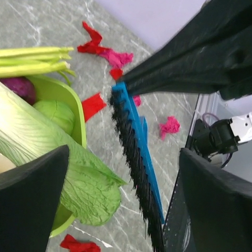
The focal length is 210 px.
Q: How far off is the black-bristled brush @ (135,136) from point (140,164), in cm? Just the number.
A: 1.8
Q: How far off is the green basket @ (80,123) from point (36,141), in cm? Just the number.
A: 12.3
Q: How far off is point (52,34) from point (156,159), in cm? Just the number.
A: 42.5
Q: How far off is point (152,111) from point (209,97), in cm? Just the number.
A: 29.8
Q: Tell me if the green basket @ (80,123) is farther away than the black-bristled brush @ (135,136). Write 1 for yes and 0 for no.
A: 1
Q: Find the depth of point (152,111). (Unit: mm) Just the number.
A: 602
